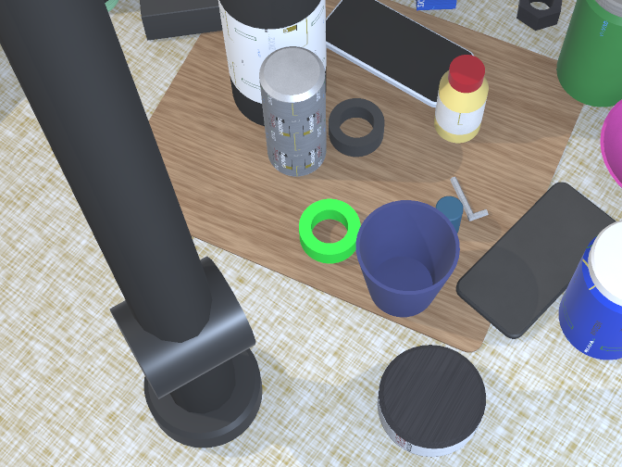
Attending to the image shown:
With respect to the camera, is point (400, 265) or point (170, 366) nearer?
point (170, 366)

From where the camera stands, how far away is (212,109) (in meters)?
1.054

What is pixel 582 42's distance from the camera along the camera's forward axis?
0.976m

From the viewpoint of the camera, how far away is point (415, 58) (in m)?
1.063

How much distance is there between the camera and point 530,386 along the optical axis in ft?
3.081

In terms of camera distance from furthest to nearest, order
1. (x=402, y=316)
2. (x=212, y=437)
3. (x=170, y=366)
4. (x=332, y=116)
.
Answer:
(x=332, y=116)
(x=402, y=316)
(x=212, y=437)
(x=170, y=366)

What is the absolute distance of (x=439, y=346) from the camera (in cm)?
92.2

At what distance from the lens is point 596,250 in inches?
33.51

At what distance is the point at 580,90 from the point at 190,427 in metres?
0.458

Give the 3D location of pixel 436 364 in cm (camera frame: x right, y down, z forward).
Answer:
(10.0, 10.5, 91.2)

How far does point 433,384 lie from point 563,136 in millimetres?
277

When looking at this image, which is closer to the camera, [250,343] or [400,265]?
[250,343]

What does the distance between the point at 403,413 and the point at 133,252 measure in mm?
310

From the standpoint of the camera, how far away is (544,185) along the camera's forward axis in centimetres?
101.4

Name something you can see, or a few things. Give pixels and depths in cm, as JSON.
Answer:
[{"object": "jar", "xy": [621, 288], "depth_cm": 83.8}, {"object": "phone", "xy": [391, 46], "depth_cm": 106.9}, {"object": "bottle", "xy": [461, 99], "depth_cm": 97.4}]

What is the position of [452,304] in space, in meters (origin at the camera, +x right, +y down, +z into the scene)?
(0.120, 0.060, 0.968)

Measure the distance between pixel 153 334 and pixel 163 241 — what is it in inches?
3.99

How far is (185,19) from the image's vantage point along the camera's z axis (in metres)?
1.066
